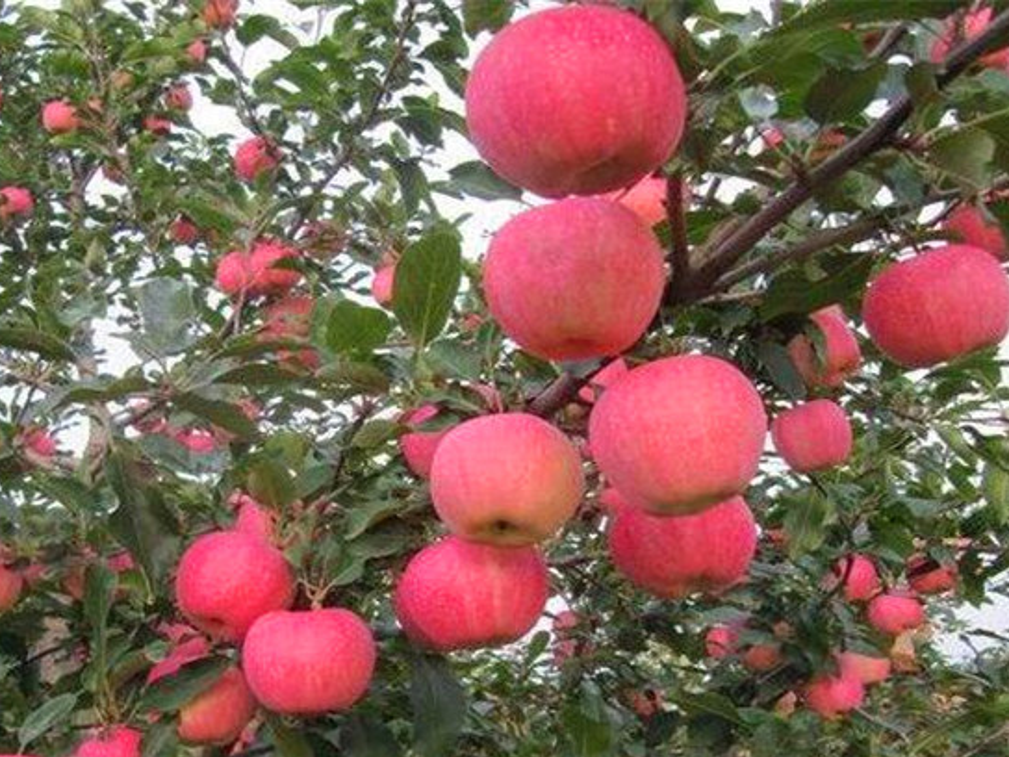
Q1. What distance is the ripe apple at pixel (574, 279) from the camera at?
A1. 803 mm

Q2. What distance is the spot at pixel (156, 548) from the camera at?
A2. 1040 mm

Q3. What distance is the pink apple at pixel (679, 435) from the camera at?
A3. 830 mm

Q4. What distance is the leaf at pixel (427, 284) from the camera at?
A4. 989 mm

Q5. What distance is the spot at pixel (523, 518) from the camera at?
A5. 889 mm

